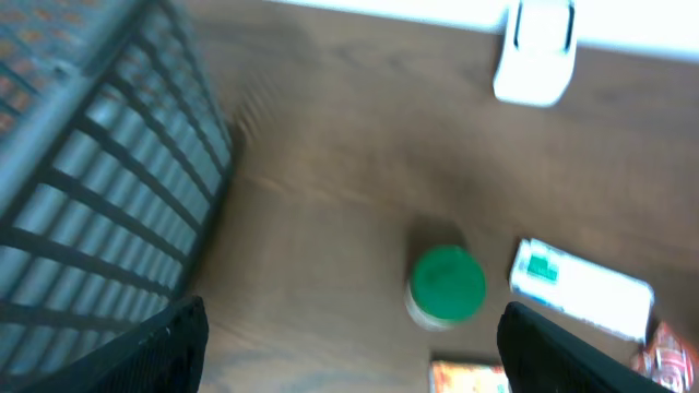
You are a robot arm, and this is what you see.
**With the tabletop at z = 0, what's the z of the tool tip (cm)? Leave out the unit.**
30.5

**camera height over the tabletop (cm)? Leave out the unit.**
40.6

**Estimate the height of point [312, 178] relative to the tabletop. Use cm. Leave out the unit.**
0.0

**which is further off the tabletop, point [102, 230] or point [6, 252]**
point [6, 252]

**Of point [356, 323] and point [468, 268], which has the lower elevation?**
point [356, 323]

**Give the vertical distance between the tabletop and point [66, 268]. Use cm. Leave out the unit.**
19.9

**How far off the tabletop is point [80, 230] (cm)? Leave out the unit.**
20.4

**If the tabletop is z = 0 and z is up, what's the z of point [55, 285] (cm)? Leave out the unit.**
20.0

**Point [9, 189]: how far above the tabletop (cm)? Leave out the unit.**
26.7

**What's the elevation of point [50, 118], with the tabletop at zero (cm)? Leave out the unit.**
26.9

